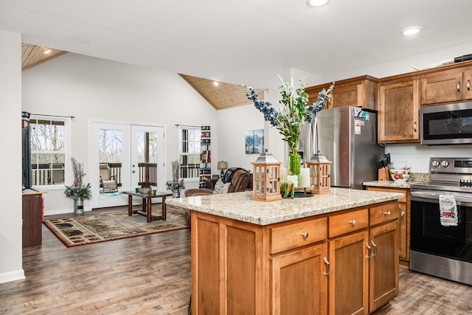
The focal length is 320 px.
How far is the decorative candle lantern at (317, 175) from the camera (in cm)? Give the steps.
Endpoints: (318, 150), (318, 194)
Real size ≈ 33.3 cm
Apparent size = 194 - 150 = 44 px
Depth = focal length · real size / apparent size = 320 · 33.3 / 44 = 242.2 cm
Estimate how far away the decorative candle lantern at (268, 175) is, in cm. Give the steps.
Endpoints: (266, 149), (266, 201)
Real size ≈ 33.6 cm
Apparent size = 201 - 149 = 52 px
Depth = focal length · real size / apparent size = 320 · 33.6 / 52 = 206.8 cm
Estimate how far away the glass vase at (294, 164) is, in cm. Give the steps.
Endpoints: (294, 150), (295, 175)
Real size ≈ 17.4 cm
Apparent size = √((295 - 294)² + (175 - 150)²) = 25 px
Depth = focal length · real size / apparent size = 320 · 17.4 / 25 = 222.7 cm
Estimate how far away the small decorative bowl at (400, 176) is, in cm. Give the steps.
Endpoints: (390, 173), (410, 173)
Real size ≈ 23.2 cm
Apparent size = 410 - 390 = 20 px
Depth = focal length · real size / apparent size = 320 · 23.2 / 20 = 371.2 cm
